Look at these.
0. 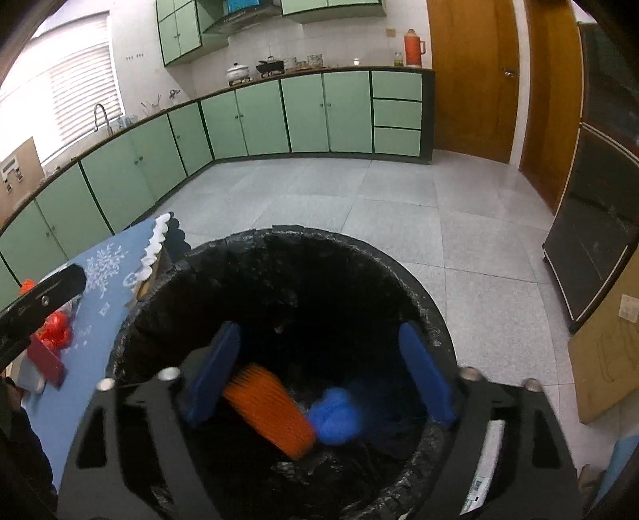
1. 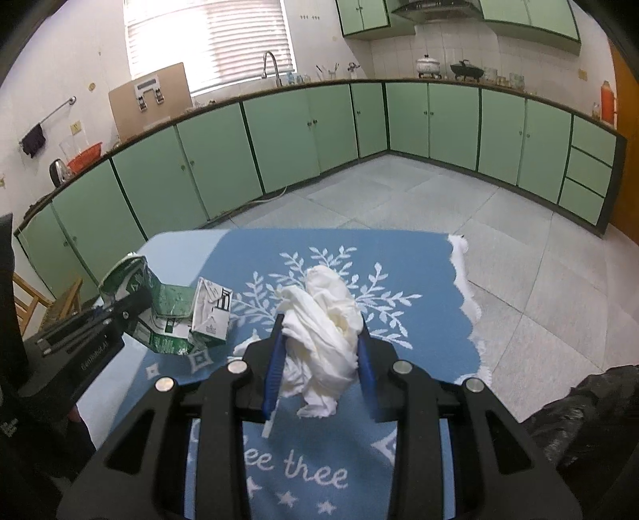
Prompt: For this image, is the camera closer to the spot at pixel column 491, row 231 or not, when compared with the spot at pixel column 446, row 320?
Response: no

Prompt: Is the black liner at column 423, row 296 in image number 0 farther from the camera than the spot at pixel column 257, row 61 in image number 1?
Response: no

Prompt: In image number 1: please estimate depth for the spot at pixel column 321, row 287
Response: approx. 107 millimeters

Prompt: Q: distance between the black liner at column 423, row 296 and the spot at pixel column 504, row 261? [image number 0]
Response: approx. 1017 millimeters

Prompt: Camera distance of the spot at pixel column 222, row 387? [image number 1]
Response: approx. 64 millimeters

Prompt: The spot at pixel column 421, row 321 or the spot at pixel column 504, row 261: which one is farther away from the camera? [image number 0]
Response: the spot at pixel column 504, row 261

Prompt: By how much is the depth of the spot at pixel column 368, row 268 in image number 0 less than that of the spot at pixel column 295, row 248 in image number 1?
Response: 68 millimeters

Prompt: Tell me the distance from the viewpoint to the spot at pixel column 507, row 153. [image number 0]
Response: approx. 1717 millimeters

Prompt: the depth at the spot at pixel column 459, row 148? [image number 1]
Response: approx. 1573 millimeters

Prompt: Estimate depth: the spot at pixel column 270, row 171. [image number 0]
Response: approx. 1851 millimeters

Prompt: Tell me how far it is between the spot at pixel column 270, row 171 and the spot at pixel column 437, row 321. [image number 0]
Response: approx. 1910 millimeters

